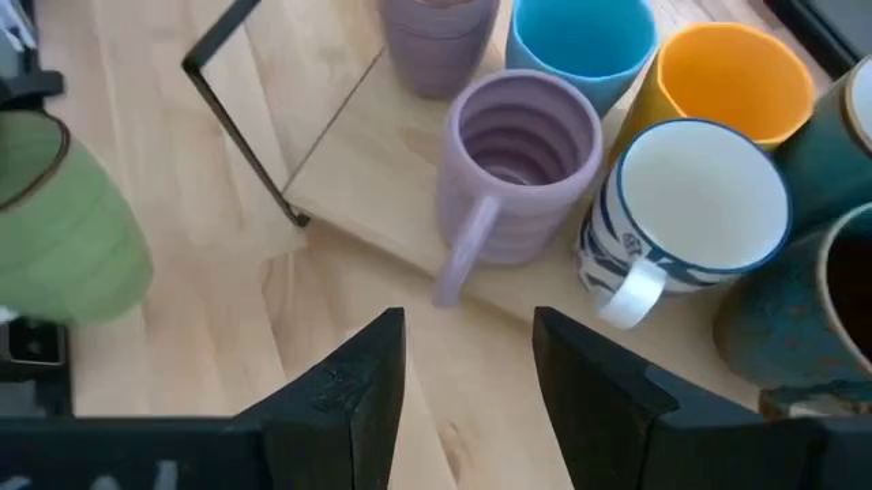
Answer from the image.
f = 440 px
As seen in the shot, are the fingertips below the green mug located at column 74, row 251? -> yes
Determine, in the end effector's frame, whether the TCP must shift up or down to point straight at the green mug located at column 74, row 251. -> down
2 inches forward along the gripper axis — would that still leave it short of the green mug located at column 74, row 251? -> yes
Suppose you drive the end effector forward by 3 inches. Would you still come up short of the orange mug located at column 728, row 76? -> yes
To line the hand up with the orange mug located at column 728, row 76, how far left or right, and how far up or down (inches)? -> 7 inches to the right, then 2 inches up
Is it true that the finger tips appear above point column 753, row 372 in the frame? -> yes
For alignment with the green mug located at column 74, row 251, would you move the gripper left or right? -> left
